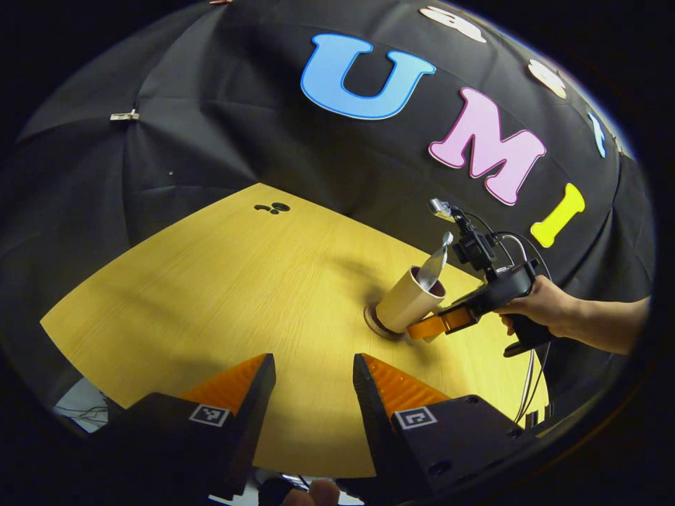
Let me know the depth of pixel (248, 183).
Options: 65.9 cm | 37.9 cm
65.9 cm
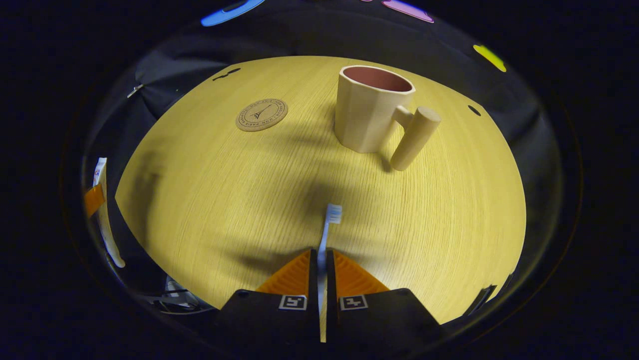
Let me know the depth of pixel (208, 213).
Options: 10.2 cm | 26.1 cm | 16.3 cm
16.3 cm
